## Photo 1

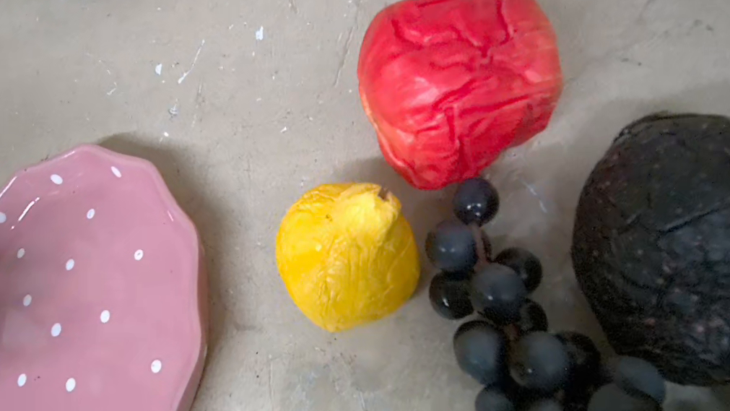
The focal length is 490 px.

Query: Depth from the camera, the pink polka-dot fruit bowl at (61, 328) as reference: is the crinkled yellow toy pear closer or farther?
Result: closer
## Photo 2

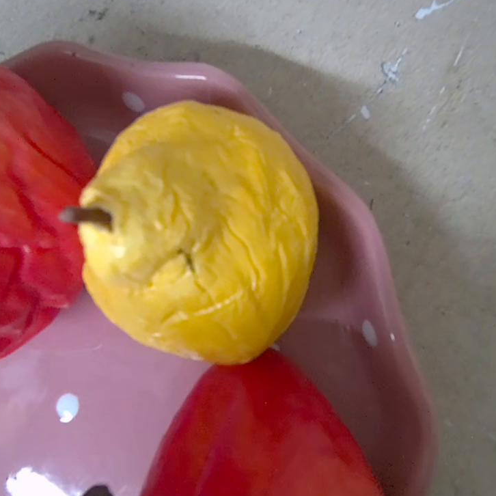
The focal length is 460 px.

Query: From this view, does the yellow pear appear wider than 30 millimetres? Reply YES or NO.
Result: YES
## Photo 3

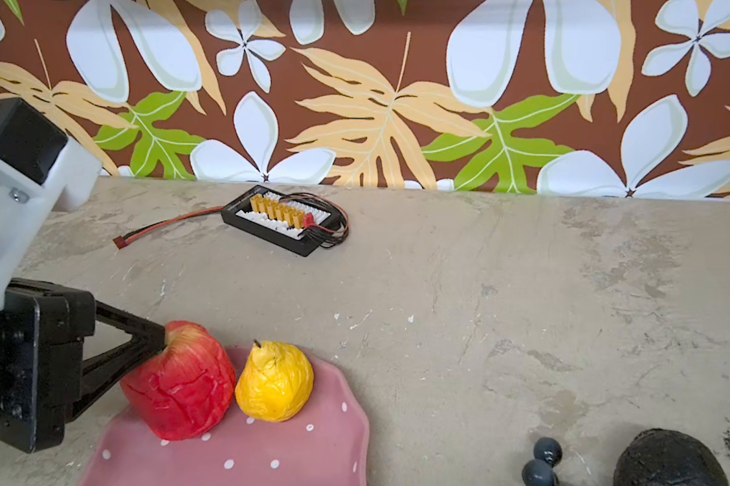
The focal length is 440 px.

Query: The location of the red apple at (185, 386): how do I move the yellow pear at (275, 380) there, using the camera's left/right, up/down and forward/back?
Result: 55 millimetres left / 1 millimetre down / 19 millimetres back
